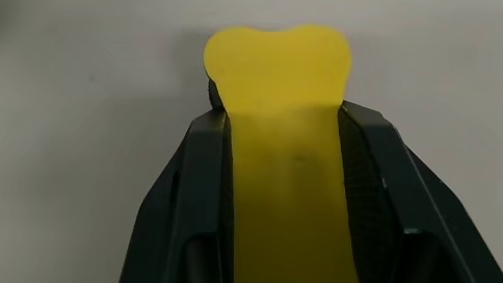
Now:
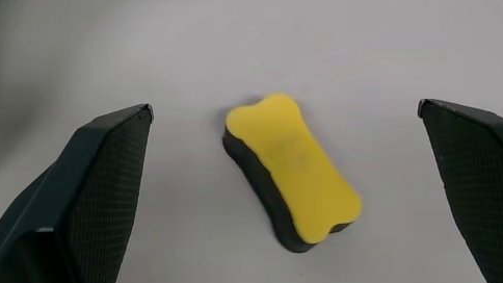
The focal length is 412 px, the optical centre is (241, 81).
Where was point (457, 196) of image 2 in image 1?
on the gripper
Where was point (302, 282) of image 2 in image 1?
hidden
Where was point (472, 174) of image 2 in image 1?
on the gripper
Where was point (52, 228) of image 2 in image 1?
on the gripper
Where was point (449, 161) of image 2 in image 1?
on the gripper
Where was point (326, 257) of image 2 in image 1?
hidden
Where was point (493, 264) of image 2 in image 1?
on the gripper
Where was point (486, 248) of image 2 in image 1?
on the gripper
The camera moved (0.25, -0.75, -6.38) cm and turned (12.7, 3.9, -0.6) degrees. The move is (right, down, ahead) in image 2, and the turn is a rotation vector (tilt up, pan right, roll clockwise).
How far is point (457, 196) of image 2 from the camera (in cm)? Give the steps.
Same point in image 1: it moves with the camera, so can't triangulate
Depth by eye ≈ 8.5 cm
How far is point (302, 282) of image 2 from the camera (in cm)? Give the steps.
Same point in image 1: hidden, so can't triangulate
Depth by eye ≈ 17.2 cm
